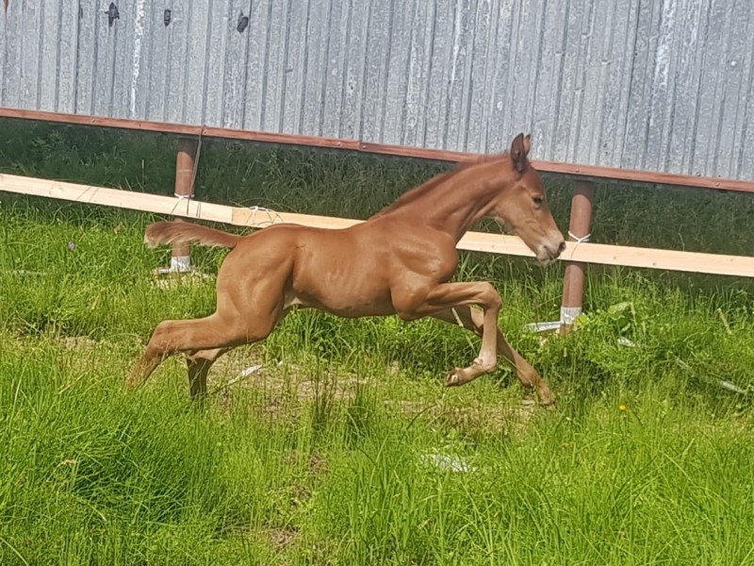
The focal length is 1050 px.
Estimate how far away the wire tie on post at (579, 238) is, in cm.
887.5
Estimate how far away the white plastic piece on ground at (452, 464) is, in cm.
530.9
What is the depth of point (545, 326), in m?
8.609
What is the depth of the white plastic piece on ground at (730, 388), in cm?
755.9
